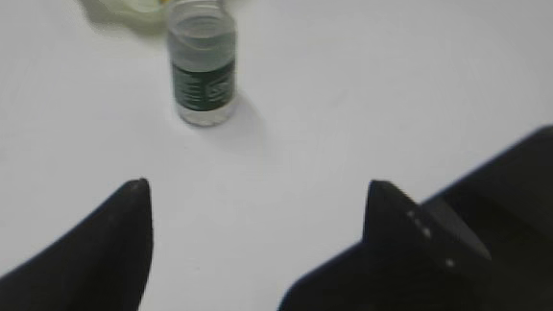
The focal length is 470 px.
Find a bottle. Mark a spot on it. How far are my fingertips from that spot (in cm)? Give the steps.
Where the fingertips would meet: pixel (256, 226), depth ≈ 12.0 cm
Bottle: pixel (202, 36), depth ≈ 35.8 cm
Forward = object depth − fingertip depth = 35.8 − 12.0 = 23.8 cm
Right of the fingertips ≈ -3.6 cm
Down from the fingertips ≈ -7.4 cm
Total distance = √(forward² + right² + down²) = √(23.8² + (-3.6)² + (-7.4)²) = 25.2 cm
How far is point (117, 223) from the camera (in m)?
0.094
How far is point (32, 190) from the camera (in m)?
0.384
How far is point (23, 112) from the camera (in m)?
0.435
